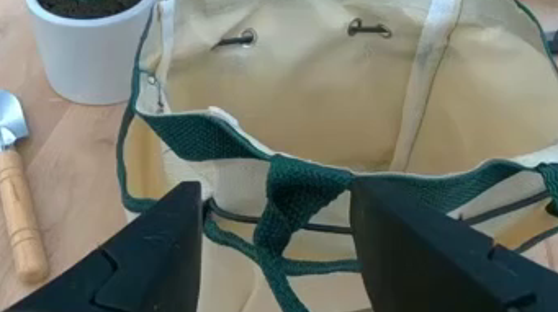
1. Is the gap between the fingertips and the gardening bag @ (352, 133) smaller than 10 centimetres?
no
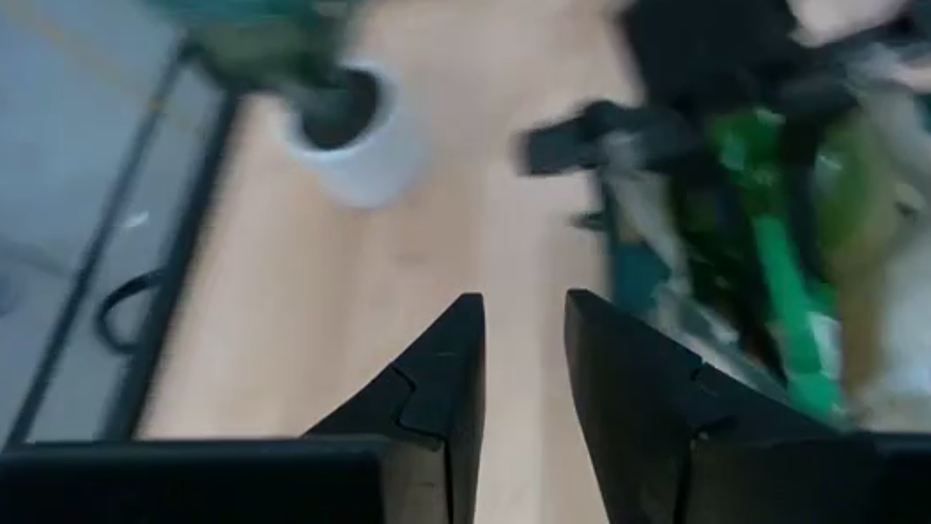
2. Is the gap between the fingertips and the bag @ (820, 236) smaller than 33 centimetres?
yes
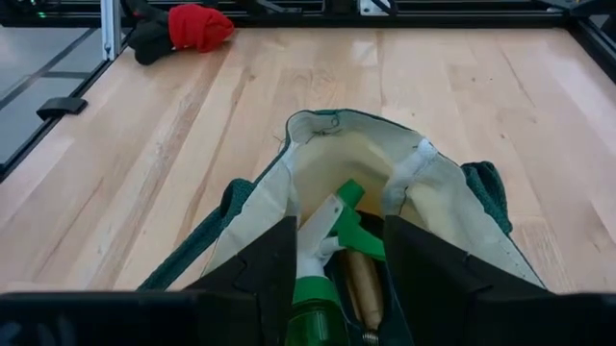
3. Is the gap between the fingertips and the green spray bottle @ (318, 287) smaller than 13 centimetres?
yes
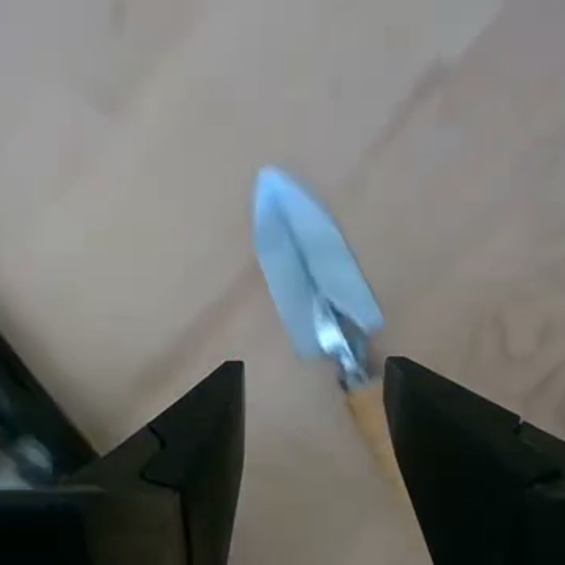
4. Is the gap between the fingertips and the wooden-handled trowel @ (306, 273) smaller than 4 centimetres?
no
